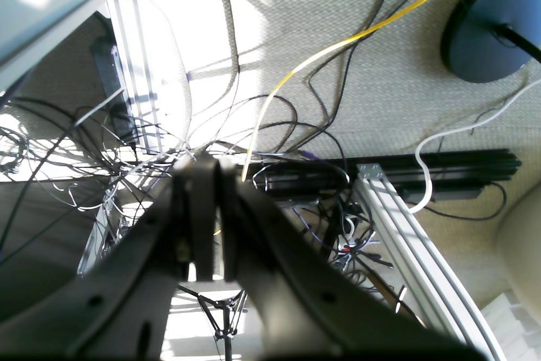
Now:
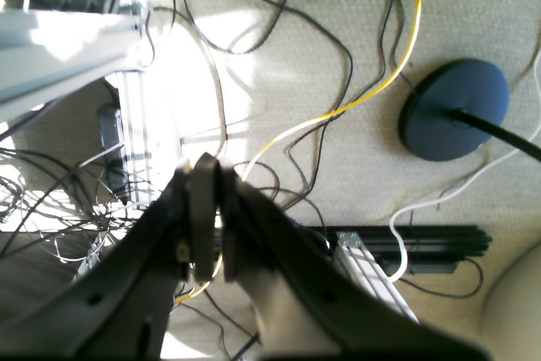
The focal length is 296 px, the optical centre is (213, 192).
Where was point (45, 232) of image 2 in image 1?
[56, 180]
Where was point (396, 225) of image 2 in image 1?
[422, 153]
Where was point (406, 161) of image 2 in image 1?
[444, 83]
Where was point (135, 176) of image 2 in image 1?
[141, 120]
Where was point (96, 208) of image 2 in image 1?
[104, 153]
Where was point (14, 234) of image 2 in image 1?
[27, 184]
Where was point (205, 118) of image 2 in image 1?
[214, 47]
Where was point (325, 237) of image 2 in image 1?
[345, 171]
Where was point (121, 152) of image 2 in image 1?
[123, 95]
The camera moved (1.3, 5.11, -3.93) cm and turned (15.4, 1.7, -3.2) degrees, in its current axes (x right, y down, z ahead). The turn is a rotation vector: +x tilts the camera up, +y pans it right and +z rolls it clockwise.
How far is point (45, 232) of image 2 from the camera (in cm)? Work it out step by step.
Match in image 1: (56, 180)
Lens distortion: small
With the camera's turn undone = (56, 180) rotated by (-15.4, -1.7, 3.2) degrees = (40, 252)
Parallax in y = 252 - 232 = 20 px
Pixels from centre = 252 - 192 = 60 px
Depth = (focal length * move down - pixels from centre * move ahead) / parallax = (296 * 5.11 - 60 * (-3.93)) / 20 = (1512.56 - (-235.8)) / 20 = 1748.36 / 20 = 87.4 cm
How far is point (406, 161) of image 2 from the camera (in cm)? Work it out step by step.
Match in image 1: (444, 83)
Lens distortion: small
With the camera's turn undone = (444, 83) rotated by (-15.4, -1.7, 3.2) degrees = (422, 180)
Parallax in y = 180 - 161 = 19 px
Pixels from centre = 180 - 192 = -12 px
Depth = (focal length * move down - pixels from centre * move ahead) / parallax = (296 * 5.11 - (-12) * (-3.93)) / 19 = (1512.56 - 47.16) / 19 = 1465.4 / 19 = 77.1 cm
